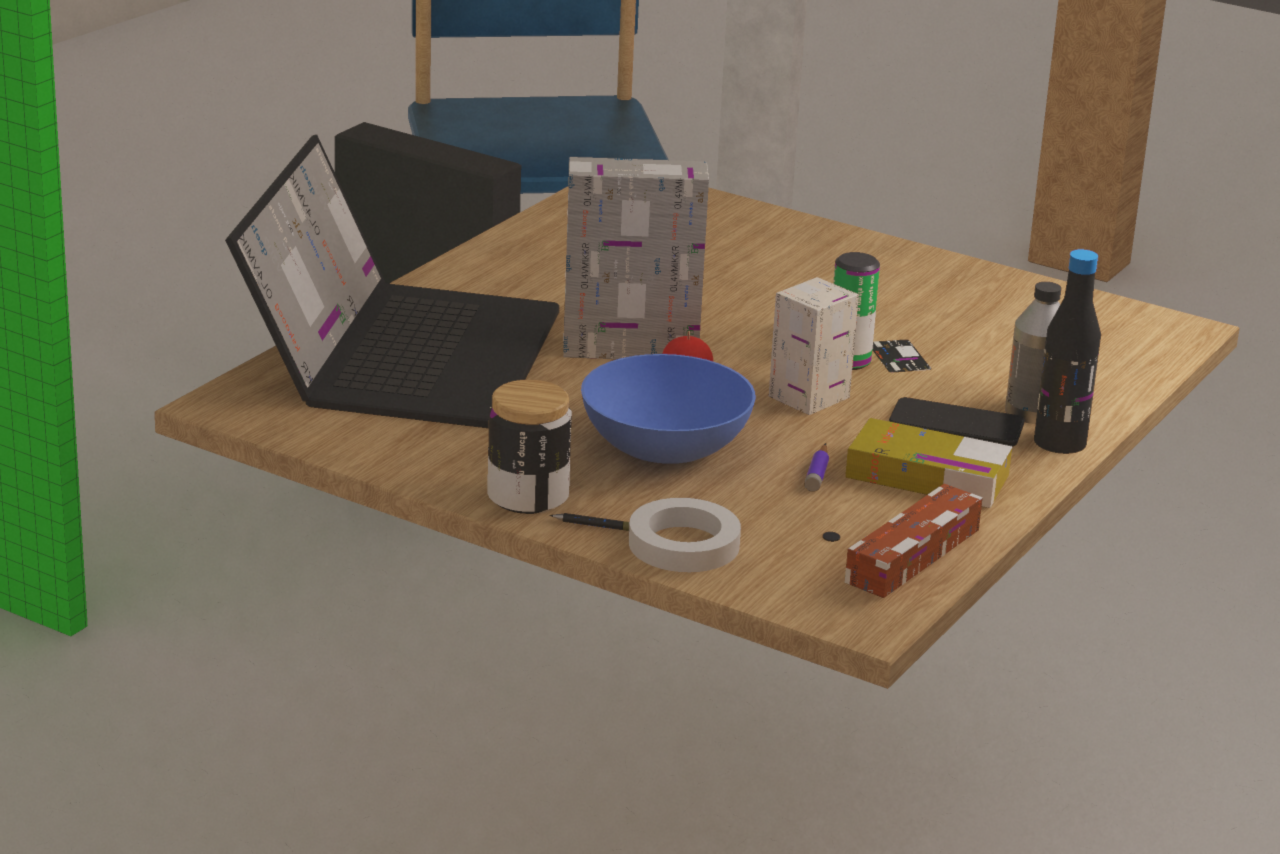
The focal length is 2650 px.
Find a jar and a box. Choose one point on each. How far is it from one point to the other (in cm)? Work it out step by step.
Jar: pixel (529, 446), depth ≈ 276.8 cm
Box: pixel (913, 540), depth ≈ 271.0 cm
Offset in the image plane ≈ 40.7 cm
Depth offset = 276.8 − 271.0 = 5.8 cm
Total distance = √(offset in the image plane² + depth offset²) = √(40.7² + 5.8²) = 41.1 cm
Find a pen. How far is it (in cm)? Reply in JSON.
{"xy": [593, 521], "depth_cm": 278.7}
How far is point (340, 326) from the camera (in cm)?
314.1
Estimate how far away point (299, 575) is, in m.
4.265
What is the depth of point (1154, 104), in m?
6.460
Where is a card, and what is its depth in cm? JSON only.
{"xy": [899, 356], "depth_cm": 320.0}
